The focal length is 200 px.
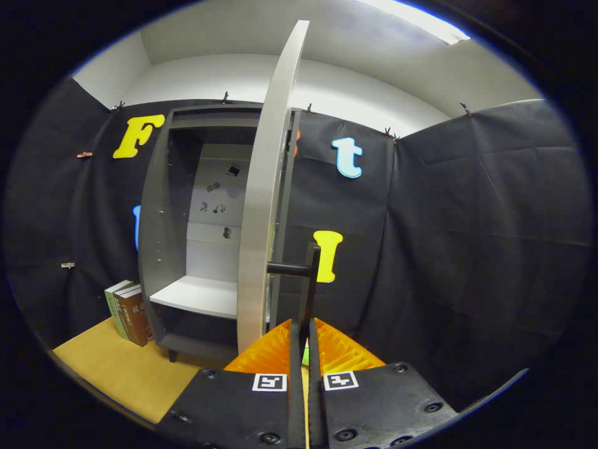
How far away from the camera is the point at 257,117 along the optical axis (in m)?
0.340

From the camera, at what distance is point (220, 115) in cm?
32.7

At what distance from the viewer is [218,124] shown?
12.94 inches

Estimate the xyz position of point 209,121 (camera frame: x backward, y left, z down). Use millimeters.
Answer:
(-325, 181, -238)

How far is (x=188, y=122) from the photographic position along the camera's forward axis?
0.318m

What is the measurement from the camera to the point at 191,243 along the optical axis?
54.9cm

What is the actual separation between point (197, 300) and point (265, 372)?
16.29 inches

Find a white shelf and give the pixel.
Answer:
[195, 296]

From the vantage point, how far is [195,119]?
1.047 feet

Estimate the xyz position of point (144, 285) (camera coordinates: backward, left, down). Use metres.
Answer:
(-0.314, 0.334, 0.148)

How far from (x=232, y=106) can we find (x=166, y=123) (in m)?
0.155

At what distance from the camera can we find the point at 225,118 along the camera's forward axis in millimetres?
330

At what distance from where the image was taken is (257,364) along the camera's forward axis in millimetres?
73

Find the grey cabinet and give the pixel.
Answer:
(162, 206)
